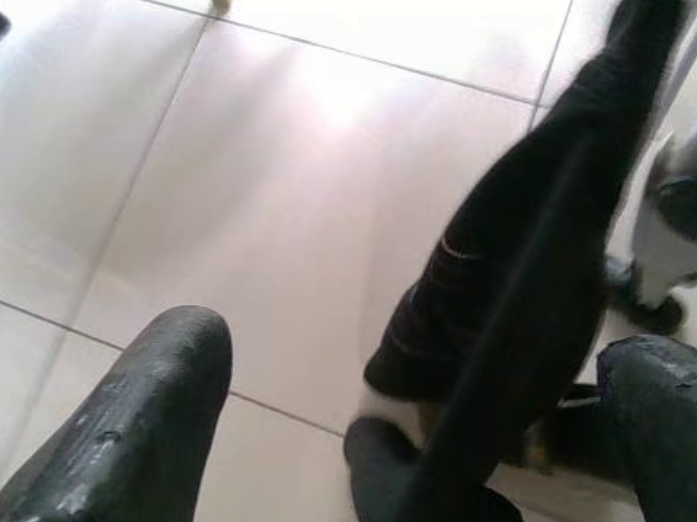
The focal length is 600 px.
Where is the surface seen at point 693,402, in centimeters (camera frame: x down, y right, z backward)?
(1.8, 4.5, -7.4)

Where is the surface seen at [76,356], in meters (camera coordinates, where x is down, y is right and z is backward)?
(0.135, -0.382, -0.825)

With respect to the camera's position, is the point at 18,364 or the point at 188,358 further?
the point at 18,364

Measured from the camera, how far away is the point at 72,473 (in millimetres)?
59

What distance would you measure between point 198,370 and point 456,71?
0.857m

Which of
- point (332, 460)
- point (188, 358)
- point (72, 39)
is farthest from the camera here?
point (72, 39)

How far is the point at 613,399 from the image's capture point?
94 millimetres

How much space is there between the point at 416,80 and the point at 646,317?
0.464m

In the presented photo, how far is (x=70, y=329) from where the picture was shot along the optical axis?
0.841 metres

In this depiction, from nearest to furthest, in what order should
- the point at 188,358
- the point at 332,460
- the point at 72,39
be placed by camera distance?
the point at 188,358
the point at 332,460
the point at 72,39

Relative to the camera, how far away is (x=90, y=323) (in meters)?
0.837

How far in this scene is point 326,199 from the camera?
33.09 inches

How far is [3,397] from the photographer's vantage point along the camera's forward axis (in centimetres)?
82.6

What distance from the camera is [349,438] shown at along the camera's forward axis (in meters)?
0.583

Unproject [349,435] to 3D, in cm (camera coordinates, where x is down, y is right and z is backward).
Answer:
(17.7, 0.1, -58.6)

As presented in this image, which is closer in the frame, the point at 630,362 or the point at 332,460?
the point at 630,362

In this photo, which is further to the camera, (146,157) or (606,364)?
(146,157)

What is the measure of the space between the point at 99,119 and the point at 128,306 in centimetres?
30.7

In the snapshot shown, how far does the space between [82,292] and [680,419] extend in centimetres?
88.9

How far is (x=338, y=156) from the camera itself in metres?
0.856

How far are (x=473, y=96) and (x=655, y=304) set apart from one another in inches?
15.08

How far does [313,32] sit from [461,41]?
0.225 m

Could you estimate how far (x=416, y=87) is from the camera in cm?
87.1
